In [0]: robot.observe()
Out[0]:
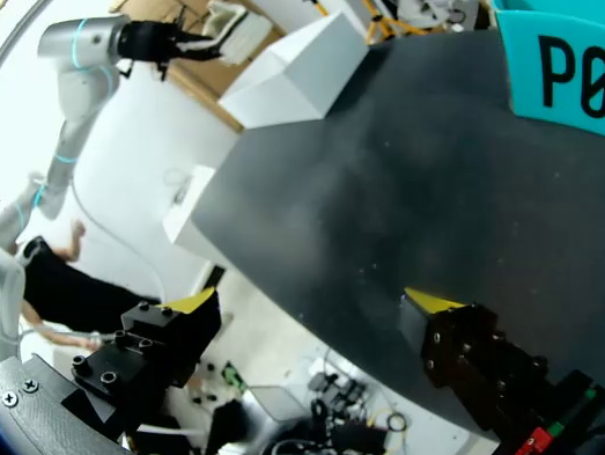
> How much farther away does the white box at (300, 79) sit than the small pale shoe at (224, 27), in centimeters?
Approximately 15.2cm.
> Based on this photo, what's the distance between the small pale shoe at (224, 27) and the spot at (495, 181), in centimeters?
Approximately 44.6cm.
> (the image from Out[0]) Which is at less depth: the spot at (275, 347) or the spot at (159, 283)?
The spot at (275, 347).
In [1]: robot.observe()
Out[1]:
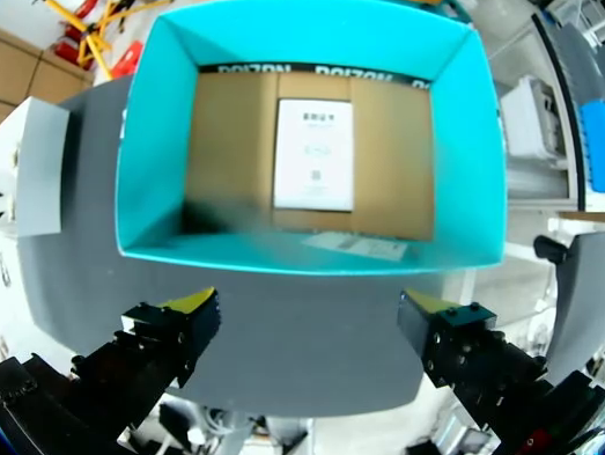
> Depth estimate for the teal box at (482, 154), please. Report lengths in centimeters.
Approximately 22.0cm.
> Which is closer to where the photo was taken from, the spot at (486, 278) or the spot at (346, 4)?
The spot at (346, 4).
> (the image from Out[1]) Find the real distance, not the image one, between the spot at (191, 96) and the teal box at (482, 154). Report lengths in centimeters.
Approximately 42.3cm.
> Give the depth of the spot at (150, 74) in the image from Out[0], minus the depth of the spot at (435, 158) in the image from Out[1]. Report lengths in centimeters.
75.3cm.
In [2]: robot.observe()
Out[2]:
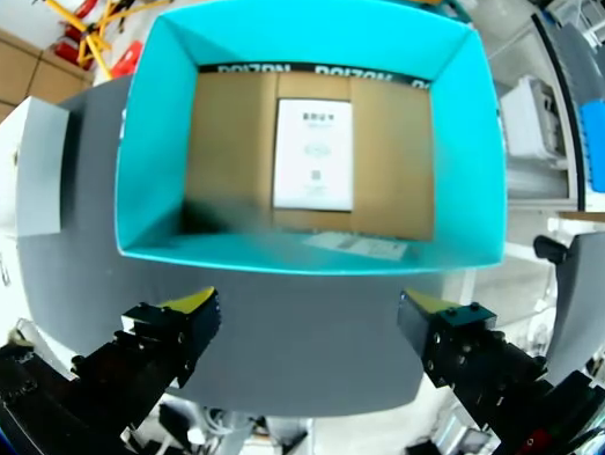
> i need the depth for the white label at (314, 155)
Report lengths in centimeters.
Approximately 34.0cm.
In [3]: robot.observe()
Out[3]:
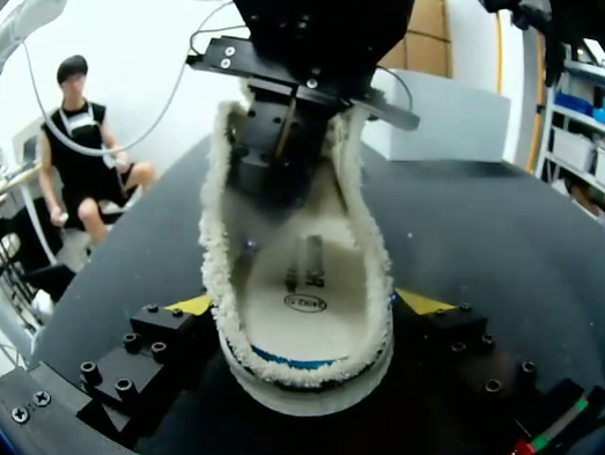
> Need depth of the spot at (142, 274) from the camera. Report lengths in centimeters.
Approximately 15.0cm.
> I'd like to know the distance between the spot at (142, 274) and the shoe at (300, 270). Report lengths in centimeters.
Approximately 12.2cm.
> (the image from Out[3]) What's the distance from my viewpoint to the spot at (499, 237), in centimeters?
Approximately 17.2cm.
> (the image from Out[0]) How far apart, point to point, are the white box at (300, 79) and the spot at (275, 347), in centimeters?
Approximately 127.6cm.
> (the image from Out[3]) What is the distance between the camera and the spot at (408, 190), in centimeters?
Approximately 25.9cm.
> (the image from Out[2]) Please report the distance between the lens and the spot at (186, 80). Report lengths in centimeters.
Approximately 29.5cm.
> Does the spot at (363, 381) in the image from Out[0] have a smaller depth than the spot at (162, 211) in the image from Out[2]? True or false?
False.
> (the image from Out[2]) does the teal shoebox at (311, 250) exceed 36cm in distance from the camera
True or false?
False.
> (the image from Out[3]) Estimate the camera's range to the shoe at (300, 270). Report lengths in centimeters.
Approximately 11.6cm.
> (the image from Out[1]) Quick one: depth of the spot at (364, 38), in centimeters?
Approximately 23.7cm.
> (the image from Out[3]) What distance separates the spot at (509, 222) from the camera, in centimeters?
Approximately 19.1cm.
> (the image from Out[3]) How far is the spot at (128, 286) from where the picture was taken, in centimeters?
Approximately 13.9cm.
